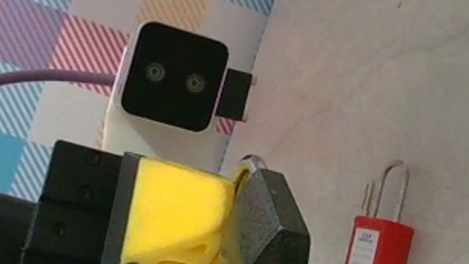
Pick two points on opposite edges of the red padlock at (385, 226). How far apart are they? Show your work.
True span ≈ 3.7 cm
Edge pixels: (357, 219), (413, 233)
Span in the image = √((413 − 357)² + (233 − 219)²) = 58 px
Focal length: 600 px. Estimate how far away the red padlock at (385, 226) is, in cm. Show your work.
Depth = focal length × true span ÷ span in the image = 600 × 3.7 ÷ 58 = 38.3 cm
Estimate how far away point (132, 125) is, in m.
0.258
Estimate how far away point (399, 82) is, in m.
0.447
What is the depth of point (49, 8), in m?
0.789
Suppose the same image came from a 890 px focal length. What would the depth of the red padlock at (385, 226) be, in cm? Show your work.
Depth = focal length × true span ÷ span in the image = 890 × 3.7 ÷ 58 = 56.8 cm
